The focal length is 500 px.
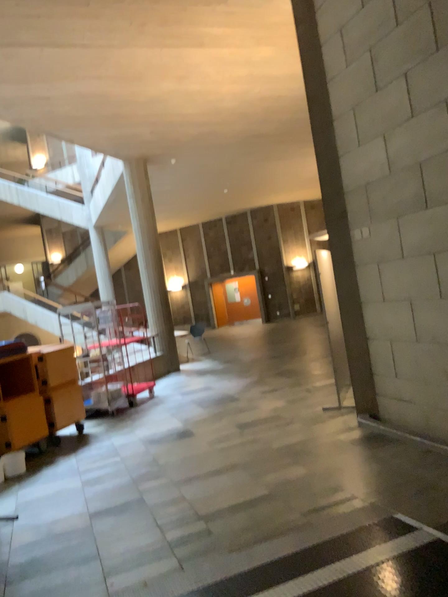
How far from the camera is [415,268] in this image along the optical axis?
4.49 metres

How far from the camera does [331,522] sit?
3287 mm

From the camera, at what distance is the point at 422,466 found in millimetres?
3955

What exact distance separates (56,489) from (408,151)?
4.48 metres

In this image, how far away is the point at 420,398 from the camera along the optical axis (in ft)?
15.1

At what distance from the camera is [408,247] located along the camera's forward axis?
14.9 feet

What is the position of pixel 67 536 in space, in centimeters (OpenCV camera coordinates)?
(-118, 179, 375)

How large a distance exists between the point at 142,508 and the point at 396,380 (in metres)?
2.64

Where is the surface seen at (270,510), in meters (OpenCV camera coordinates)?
(0.33, 1.55, 3.62)

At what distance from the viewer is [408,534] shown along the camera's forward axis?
117 inches

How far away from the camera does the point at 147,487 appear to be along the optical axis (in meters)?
4.47

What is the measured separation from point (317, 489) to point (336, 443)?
3.38 feet

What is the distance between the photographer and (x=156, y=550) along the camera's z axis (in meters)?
3.33

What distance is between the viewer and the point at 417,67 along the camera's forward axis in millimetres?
4098

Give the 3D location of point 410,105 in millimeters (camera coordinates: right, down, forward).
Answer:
(1570, -1621, 4234)
